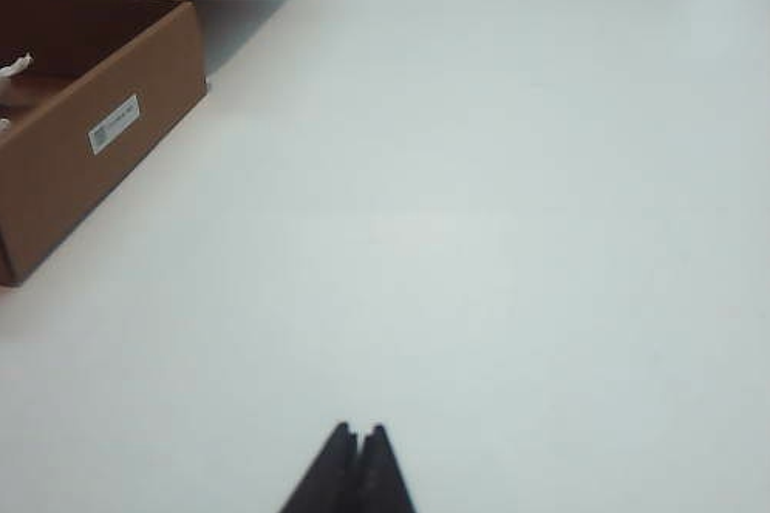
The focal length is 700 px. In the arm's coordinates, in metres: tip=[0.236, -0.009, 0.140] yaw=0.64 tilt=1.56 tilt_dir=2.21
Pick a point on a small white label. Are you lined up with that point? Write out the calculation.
Small white label: at (118, 121)
Where the gripper would land if lowered vertically: below the picture
Error right in the picture ≈ -0.153 m
Error up in the picture ≈ 0.255 m
Picture right, in the arm's axes = (cos(yaw), sin(yaw)) = (cos(0.64), sin(0.64)) = (0.802, 0.597)
Picture up, in the arm's axes = (-sin(yaw), cos(yaw)) = (-0.597, 0.802)
Move = error right × picture right + error up × picture up = -0.153 × (0.802, 0.597) + 0.255 × (-0.597, 0.802) = (-0.275, 0.113) m
Goal = tip + move = (0.236, -0.009) + (-0.275, 0.113) = (-0.039, 0.104) m
Distance to move = √((-0.275)² + 0.113²) = 0.297 m
Lined up (within 0.02 m)? 0.297 ≥ 0.02, so no
